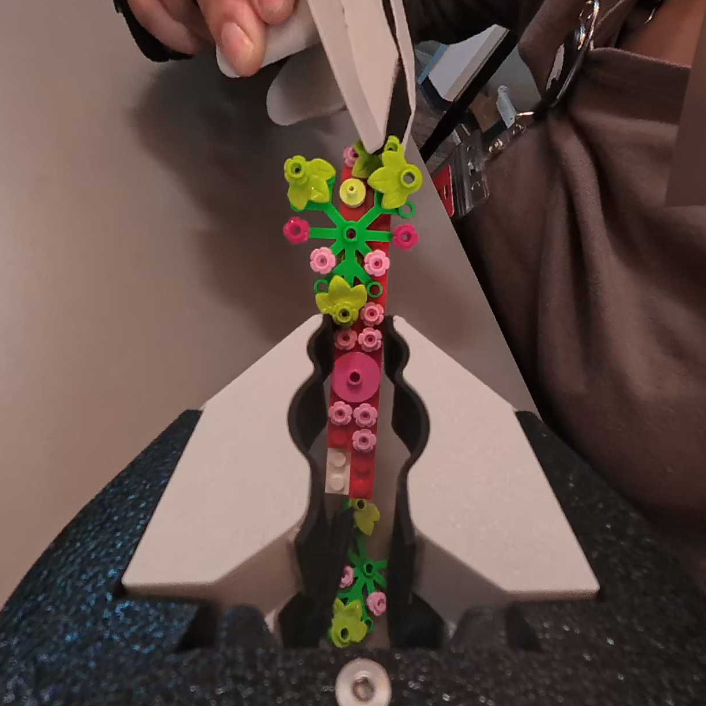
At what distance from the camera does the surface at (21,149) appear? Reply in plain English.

From where the picture was taken, the surface at (21,149) is about 18 centimetres away.

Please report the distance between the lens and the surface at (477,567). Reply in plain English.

The surface at (477,567) has a depth from the camera of 6 centimetres.

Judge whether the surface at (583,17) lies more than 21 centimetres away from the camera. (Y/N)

Y

